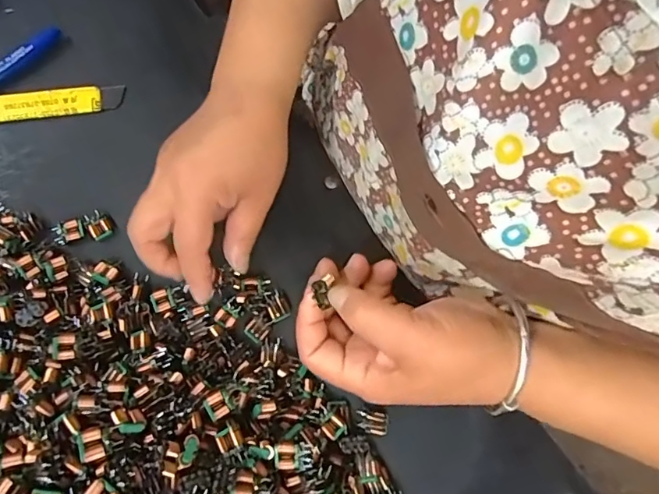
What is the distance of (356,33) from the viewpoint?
0.258 meters

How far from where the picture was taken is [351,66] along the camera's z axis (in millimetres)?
273

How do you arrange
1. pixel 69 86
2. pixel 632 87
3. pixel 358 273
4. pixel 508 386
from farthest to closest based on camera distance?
pixel 69 86, pixel 358 273, pixel 508 386, pixel 632 87

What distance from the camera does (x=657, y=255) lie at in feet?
0.607

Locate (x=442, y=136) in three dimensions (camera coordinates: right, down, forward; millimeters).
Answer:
(47, -48, 220)

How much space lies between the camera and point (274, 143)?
0.289 m

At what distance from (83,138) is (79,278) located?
0.352ft

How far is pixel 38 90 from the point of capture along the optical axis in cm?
33.2

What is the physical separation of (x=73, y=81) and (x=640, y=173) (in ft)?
1.136

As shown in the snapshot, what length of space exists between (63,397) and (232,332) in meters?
0.110

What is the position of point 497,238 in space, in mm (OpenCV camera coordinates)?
(71, -4, 225)

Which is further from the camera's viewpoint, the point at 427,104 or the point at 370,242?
the point at 370,242

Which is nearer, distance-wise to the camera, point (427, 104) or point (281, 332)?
point (427, 104)

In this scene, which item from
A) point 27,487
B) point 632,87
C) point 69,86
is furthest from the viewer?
point 69,86

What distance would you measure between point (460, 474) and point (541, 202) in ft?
0.648

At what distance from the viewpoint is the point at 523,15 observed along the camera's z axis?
0.609ft

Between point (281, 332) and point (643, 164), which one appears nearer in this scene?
point (643, 164)

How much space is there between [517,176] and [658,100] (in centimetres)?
5.1

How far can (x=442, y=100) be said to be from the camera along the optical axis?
21.6 centimetres

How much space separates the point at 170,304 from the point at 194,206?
3.04 inches

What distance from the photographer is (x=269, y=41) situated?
296mm

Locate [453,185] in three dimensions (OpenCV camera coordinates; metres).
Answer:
(0.053, -0.028, 0.228)

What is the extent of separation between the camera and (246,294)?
0.320 meters
